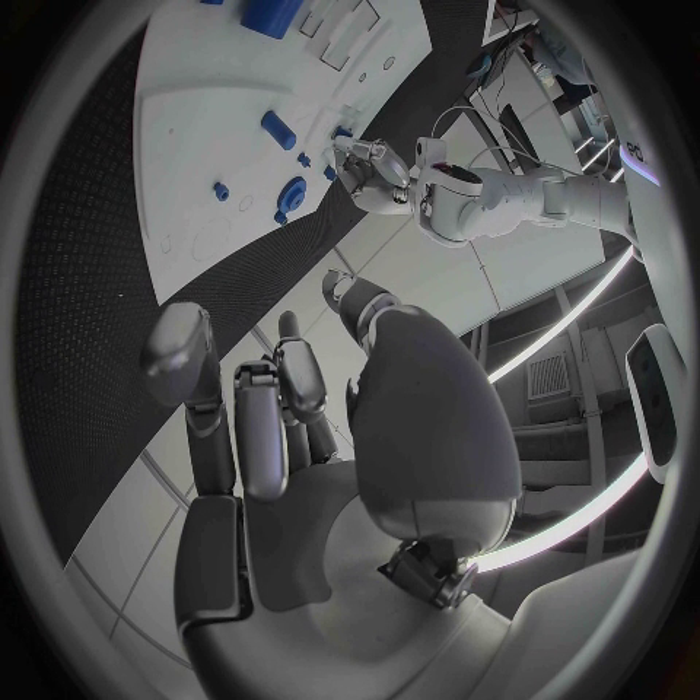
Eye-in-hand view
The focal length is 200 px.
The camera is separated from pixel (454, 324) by 150.6 cm.
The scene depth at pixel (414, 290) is 154.7 cm.
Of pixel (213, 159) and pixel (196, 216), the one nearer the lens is pixel (213, 159).
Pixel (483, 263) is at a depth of 122.2 cm.
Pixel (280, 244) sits 46.1 cm from the camera.
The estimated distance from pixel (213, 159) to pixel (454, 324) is 173.5 cm.
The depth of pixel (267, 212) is 28.5 cm.
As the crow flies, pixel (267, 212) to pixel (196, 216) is 15.2 cm.
